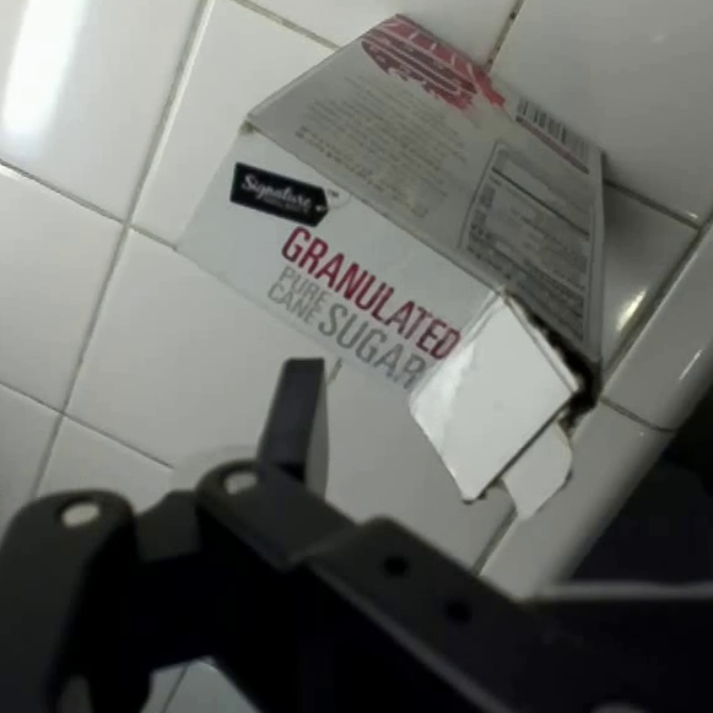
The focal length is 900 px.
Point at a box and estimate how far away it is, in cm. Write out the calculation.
Position in the image: (396, 220)
Endpoints: (271, 98), (597, 380)
Size in pixels = √((597 - 271)² + (380 - 98)²) = 431 px
Physical size ≈ 9.5 cm
Distance = focal length · physical size / size in pixels = 900 · 9.5 / 431 = 19.8 cm
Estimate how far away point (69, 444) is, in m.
0.441
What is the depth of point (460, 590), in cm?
8.8
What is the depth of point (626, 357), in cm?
37.1
